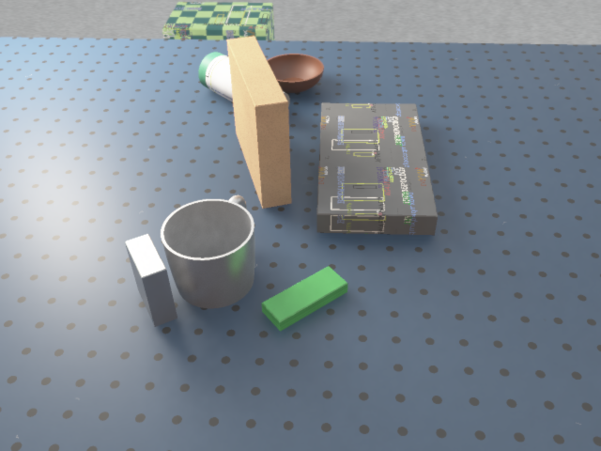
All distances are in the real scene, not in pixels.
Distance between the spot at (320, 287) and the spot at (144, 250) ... 146 millimetres
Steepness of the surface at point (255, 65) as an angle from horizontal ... 0°
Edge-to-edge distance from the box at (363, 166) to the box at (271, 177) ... 27 millimetres
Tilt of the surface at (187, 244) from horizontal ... 85°
